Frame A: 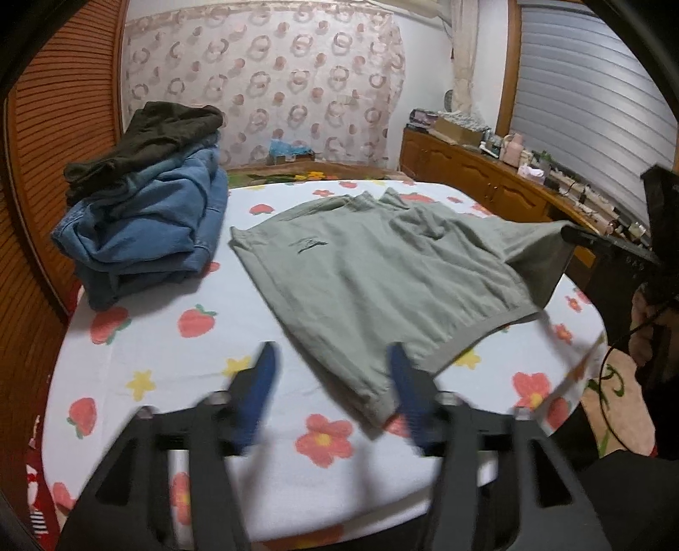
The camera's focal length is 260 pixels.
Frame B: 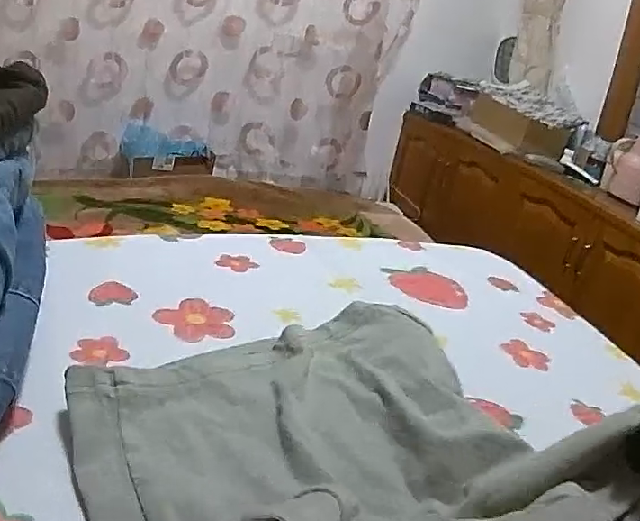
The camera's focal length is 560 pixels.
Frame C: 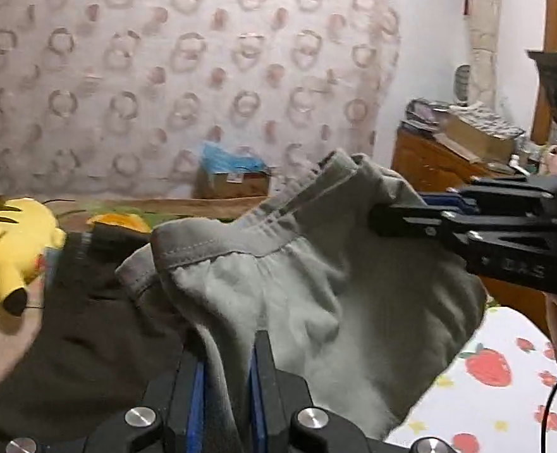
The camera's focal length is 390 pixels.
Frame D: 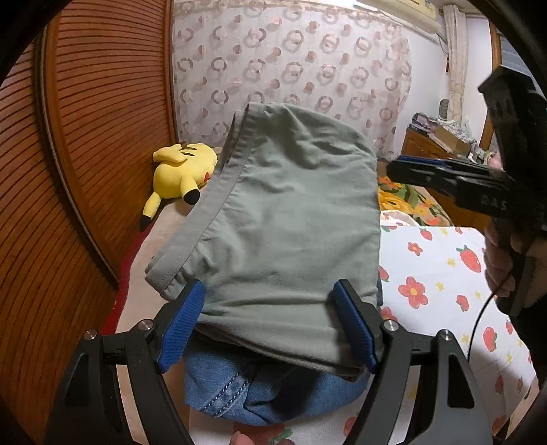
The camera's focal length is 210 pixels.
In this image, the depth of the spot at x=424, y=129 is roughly 1429 mm.
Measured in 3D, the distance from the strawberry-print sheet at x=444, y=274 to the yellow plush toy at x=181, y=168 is 847 mm.
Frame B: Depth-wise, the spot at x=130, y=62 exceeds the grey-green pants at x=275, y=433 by 1641 mm.
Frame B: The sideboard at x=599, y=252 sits 1484 mm from the camera.
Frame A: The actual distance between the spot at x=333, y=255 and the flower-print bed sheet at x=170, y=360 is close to 181 mm.
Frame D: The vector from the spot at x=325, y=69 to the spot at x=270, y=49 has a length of 494 mm.
